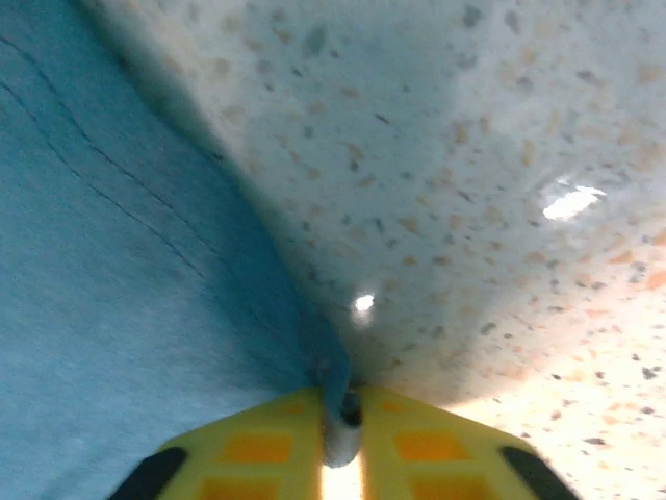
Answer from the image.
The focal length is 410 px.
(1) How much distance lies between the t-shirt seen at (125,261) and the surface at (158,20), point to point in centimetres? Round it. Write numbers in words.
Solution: four centimetres
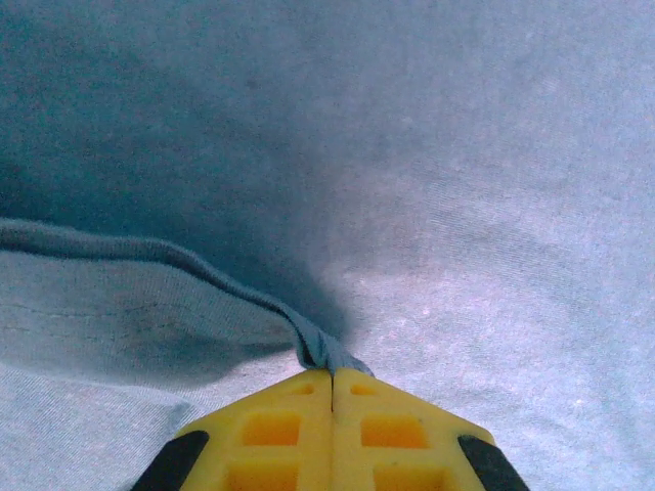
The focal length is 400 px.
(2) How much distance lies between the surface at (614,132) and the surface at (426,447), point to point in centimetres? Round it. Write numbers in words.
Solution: eleven centimetres
